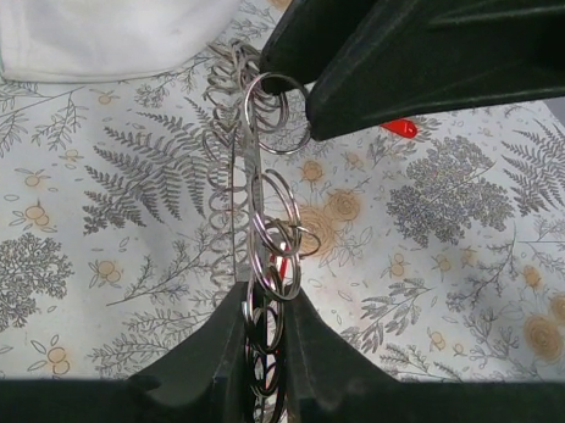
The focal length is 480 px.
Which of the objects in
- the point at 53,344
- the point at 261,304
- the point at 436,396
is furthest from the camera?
the point at 53,344

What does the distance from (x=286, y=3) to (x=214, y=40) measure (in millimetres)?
107

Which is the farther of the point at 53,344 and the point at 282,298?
the point at 53,344

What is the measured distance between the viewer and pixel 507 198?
46.3 cm

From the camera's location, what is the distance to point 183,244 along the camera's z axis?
13.04 inches

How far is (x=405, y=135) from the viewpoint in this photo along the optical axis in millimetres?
456

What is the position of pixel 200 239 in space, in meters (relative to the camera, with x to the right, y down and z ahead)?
(-0.058, 0.020, 0.338)

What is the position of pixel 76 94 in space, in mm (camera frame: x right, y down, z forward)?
(-157, -89, 361)

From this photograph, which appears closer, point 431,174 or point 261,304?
point 261,304

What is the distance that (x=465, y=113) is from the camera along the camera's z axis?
50.4 cm

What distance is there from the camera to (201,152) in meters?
0.373

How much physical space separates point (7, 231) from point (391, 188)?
0.298 m

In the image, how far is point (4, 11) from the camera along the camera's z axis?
0.368 meters

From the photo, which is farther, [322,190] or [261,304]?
[322,190]

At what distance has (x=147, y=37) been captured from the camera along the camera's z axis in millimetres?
391

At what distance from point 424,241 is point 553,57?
282mm

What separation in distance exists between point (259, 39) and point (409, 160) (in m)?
0.181

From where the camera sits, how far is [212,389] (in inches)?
2.80

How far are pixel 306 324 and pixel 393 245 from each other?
0.295m

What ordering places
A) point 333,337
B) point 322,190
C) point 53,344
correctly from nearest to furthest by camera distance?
point 333,337 → point 53,344 → point 322,190

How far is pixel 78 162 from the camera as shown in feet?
1.100

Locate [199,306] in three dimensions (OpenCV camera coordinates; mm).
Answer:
(-55, 64, 314)
